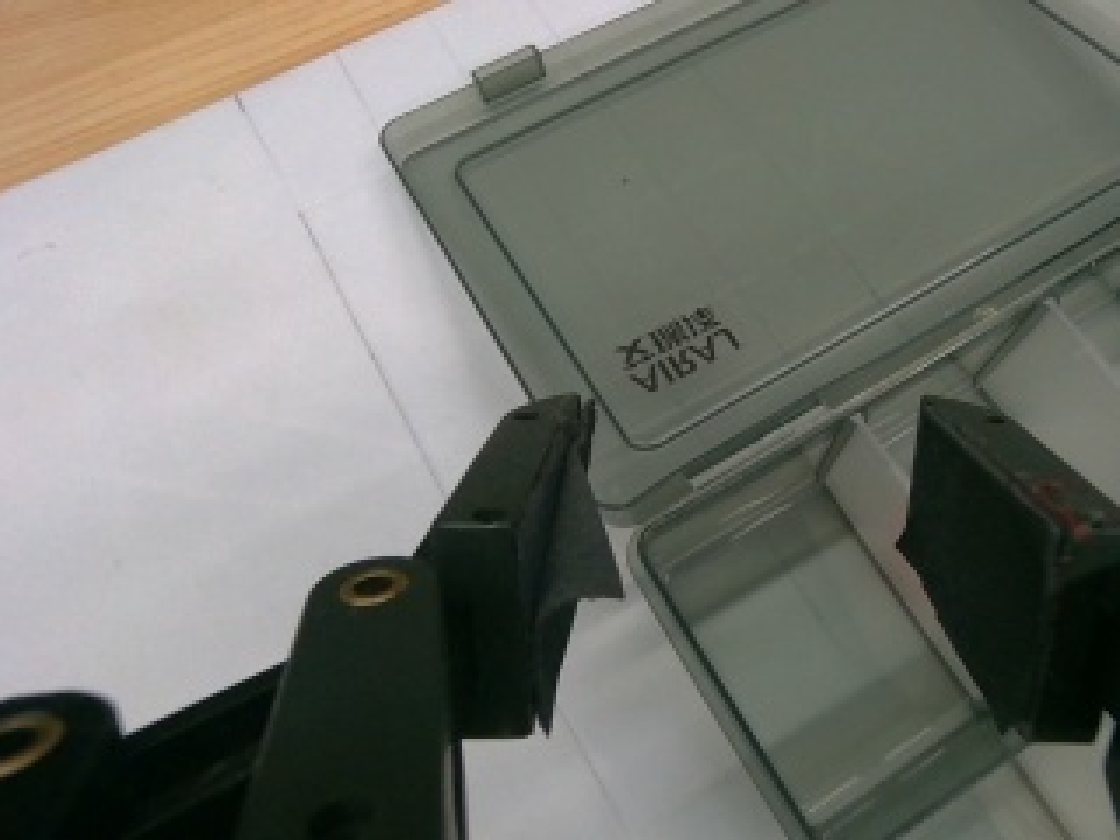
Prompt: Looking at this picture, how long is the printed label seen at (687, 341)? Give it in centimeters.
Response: About 2.4 centimeters

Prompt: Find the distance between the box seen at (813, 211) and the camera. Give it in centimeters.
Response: About 21.0 centimeters

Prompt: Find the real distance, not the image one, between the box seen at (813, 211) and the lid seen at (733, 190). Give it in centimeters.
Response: About 2.3 centimeters

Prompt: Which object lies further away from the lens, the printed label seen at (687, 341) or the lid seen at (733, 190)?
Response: The lid

